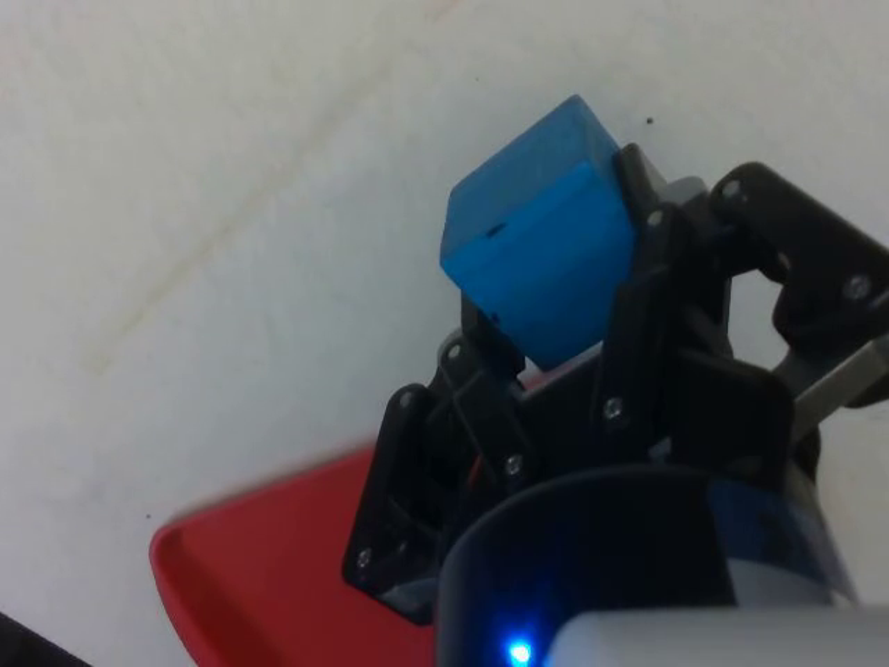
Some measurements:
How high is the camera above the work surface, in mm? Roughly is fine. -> 390
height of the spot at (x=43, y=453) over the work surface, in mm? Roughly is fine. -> 0
